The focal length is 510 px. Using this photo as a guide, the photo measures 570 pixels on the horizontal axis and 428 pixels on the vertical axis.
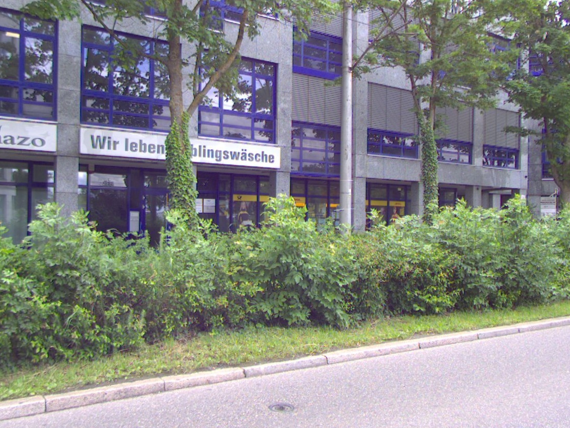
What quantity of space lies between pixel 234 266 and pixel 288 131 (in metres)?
13.6

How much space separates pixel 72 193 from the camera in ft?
45.7

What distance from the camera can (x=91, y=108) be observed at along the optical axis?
47.2 ft

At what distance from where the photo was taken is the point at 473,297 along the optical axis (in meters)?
8.34

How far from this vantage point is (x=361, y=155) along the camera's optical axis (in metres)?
20.5

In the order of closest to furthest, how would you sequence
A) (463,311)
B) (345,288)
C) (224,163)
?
1. (345,288)
2. (463,311)
3. (224,163)

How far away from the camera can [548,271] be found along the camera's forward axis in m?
9.88

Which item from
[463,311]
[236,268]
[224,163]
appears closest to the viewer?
[236,268]

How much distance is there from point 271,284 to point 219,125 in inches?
433

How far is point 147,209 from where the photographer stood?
2166cm

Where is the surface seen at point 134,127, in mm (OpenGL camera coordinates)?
(-4549, 2508, -14932)

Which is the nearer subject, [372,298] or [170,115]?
[372,298]

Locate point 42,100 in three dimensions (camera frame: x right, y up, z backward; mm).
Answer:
(-6767, 3049, -13573)

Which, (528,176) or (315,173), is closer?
(315,173)

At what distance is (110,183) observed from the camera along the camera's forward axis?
17.2 meters

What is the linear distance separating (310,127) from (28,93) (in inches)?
407

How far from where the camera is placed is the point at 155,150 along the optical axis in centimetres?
1519

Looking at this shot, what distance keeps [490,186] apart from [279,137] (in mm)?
15990

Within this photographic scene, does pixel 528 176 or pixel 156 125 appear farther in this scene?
pixel 528 176

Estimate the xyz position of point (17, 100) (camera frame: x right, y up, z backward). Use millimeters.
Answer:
(-7266, 2955, -13148)

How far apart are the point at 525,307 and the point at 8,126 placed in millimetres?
12505

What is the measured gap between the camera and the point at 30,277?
4759 millimetres

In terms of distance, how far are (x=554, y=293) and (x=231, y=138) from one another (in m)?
11.1
